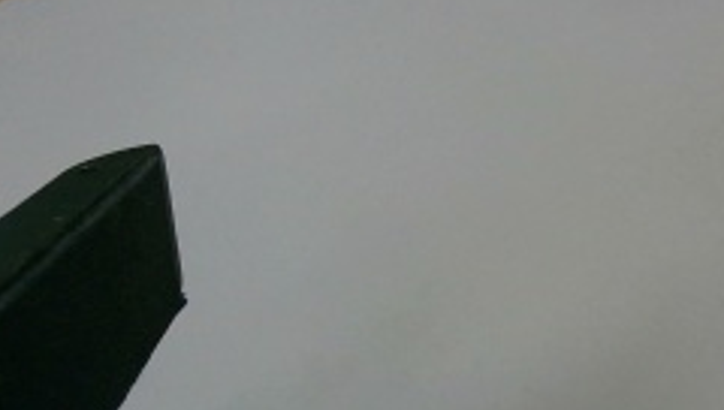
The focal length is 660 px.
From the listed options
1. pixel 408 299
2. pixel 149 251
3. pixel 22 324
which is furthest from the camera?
pixel 408 299

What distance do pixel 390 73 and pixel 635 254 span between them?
0.521 feet

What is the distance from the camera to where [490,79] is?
319mm

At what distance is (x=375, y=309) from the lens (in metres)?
0.226

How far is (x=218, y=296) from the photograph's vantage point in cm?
23.9

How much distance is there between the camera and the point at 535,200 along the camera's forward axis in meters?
0.255

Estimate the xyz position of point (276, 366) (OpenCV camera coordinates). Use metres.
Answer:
(-0.027, 0.052, 0.214)

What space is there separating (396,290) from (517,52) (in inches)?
6.52

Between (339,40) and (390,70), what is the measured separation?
0.146ft

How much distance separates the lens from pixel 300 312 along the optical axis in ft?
0.752

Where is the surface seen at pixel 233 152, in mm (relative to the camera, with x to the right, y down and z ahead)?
(-57, -24, 301)

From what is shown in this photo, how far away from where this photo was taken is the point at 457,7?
0.377 metres

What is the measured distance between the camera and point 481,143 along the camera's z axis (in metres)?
0.285

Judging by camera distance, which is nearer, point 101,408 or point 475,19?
point 101,408

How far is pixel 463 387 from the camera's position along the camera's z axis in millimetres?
199

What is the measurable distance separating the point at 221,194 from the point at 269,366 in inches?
3.58

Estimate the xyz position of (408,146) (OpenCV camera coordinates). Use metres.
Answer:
(0.021, -0.026, 0.289)

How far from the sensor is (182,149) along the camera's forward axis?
0.306 meters

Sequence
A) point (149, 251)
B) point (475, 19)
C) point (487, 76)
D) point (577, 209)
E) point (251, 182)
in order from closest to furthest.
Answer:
point (149, 251) → point (577, 209) → point (251, 182) → point (487, 76) → point (475, 19)

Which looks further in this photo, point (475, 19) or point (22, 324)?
point (475, 19)

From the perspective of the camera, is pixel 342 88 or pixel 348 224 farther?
pixel 342 88

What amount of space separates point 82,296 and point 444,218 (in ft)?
0.623

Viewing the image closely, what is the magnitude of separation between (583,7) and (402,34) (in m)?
0.105
